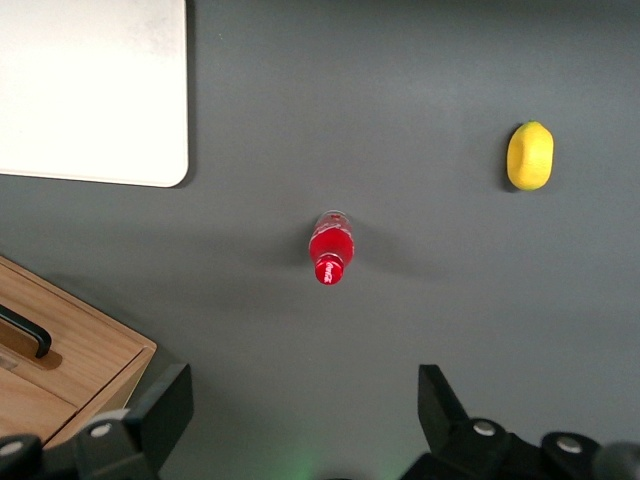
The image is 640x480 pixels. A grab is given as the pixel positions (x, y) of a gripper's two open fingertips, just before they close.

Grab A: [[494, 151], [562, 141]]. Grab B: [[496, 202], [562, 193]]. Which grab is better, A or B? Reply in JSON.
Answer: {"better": "A", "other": "misses"}

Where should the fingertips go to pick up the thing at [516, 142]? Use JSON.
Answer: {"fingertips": [[496, 165], [558, 145]]}

